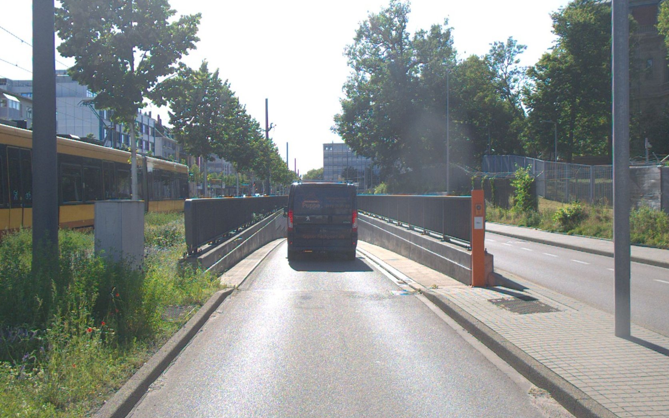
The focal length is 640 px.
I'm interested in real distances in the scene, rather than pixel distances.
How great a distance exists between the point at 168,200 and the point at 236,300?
26887mm

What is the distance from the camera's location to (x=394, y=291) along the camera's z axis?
11.6 meters

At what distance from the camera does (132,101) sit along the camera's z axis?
13109mm

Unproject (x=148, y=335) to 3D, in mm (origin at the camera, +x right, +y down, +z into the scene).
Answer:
(-1955, 1271, 6807)

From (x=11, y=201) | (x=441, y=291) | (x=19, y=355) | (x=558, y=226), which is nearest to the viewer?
(x=19, y=355)

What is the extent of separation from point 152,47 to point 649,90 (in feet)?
211

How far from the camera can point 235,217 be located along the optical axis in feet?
61.9

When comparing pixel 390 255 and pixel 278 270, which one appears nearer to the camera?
pixel 278 270

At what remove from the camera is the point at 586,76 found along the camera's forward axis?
4967cm

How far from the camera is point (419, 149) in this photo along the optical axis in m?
71.2

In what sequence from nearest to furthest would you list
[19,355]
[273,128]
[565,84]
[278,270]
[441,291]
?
1. [19,355]
2. [441,291]
3. [278,270]
4. [565,84]
5. [273,128]

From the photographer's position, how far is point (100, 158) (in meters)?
24.3

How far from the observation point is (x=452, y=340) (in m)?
7.36

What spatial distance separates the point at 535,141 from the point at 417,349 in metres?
48.7

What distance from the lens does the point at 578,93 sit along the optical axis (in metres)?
51.1

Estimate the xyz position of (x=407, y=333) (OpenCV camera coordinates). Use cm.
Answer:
(88, 143, 784)

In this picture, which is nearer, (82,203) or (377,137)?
(82,203)

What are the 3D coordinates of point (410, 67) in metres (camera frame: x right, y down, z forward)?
(8.43, -14.97, 71.38)

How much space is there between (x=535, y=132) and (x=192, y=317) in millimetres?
51332

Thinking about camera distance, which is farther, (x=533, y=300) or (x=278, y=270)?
(x=278, y=270)

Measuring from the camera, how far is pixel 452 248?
13.5 m

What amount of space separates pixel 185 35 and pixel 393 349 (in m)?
8.87

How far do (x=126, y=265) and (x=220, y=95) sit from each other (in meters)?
16.3
